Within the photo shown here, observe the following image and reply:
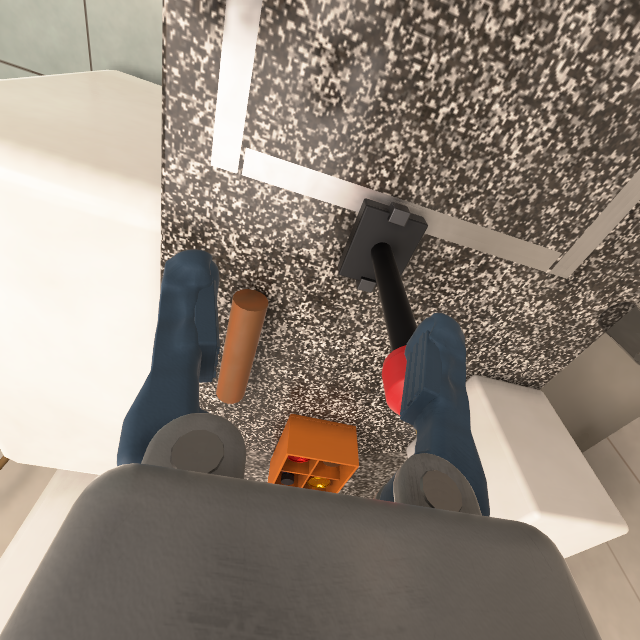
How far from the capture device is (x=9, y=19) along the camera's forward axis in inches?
40.33

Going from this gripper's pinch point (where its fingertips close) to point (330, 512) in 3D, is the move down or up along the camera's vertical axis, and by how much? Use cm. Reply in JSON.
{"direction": "down", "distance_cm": 3.2}

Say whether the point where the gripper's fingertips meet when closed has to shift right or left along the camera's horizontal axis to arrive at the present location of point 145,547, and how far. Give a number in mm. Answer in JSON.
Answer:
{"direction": "left", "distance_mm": 20}

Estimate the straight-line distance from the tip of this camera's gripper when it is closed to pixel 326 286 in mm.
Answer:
418

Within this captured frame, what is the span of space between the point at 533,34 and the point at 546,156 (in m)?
0.131

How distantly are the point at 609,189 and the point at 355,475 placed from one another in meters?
0.840

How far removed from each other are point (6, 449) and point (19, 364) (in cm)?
45.0

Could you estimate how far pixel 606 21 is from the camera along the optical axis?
333mm

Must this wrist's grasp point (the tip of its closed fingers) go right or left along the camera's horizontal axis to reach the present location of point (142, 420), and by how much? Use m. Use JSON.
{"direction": "left", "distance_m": 0.035}

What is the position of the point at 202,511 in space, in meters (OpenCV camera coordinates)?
(-0.015, 0.024, 0.041)

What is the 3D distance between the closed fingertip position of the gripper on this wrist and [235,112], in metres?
0.368

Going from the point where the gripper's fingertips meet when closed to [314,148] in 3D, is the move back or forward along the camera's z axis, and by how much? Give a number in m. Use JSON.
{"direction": "forward", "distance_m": 0.287}

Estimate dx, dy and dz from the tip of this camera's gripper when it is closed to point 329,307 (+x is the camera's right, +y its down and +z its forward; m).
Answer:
(0.016, -0.016, 0.442)

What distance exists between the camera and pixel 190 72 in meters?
0.364

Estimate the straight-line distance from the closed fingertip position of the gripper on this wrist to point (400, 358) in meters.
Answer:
0.167

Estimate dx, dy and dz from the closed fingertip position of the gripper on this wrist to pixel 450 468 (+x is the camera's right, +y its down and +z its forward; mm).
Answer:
(29, 39, -48)

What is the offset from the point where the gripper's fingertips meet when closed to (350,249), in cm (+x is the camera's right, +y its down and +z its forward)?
(4.2, -9.3, 34.0)

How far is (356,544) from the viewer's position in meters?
0.043

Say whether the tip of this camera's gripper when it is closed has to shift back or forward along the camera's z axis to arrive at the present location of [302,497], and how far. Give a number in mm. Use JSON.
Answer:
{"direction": "back", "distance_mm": 76}

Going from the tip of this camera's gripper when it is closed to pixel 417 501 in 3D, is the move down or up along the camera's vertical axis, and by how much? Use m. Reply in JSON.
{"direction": "down", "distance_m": 0.042}
